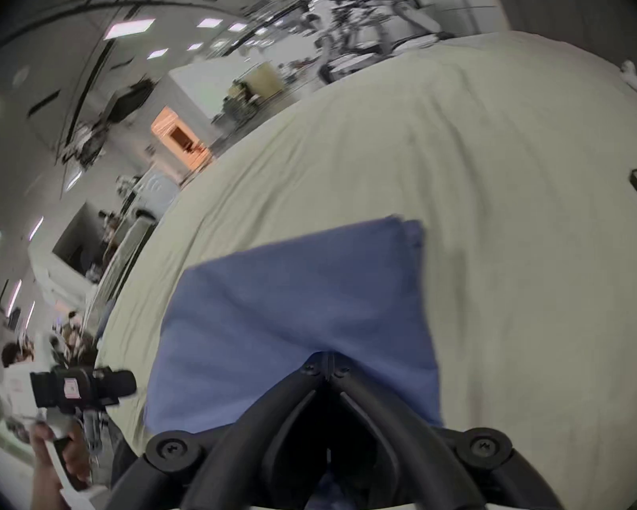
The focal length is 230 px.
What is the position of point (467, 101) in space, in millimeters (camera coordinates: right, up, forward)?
(170, 180, 184)

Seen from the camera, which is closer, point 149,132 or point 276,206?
point 276,206

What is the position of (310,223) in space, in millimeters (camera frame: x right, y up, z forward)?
(-7, 29, 210)

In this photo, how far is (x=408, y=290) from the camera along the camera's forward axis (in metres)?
0.12

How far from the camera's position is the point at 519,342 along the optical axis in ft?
0.24

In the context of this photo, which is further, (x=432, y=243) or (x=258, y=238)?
(x=258, y=238)

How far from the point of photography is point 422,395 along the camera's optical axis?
0.259 feet

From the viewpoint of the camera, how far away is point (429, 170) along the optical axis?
0.16 metres

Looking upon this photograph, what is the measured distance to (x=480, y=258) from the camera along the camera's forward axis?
0.350 ft

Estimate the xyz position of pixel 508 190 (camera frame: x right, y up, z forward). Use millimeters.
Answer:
(129, 45, 114)

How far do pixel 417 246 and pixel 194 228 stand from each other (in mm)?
462

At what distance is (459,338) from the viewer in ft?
0.31

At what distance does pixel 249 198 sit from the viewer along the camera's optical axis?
34.0 cm

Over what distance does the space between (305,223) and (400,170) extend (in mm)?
101

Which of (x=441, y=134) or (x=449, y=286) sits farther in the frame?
(x=441, y=134)

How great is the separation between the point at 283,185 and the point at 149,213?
2866mm

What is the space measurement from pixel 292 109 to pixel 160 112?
810.0 cm

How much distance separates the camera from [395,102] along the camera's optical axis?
0.27 meters

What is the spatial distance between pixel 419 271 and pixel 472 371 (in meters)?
0.06

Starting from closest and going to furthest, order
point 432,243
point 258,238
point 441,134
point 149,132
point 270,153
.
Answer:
point 432,243, point 441,134, point 258,238, point 270,153, point 149,132

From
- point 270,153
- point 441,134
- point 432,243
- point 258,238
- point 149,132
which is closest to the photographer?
point 432,243

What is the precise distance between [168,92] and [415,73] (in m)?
7.97

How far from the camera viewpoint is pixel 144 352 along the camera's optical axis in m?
0.30
